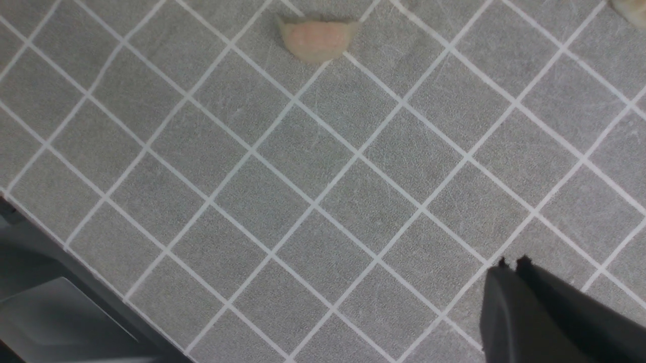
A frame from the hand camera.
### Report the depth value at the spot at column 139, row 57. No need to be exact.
Approximately 269 millimetres

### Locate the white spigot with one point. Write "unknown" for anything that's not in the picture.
unknown

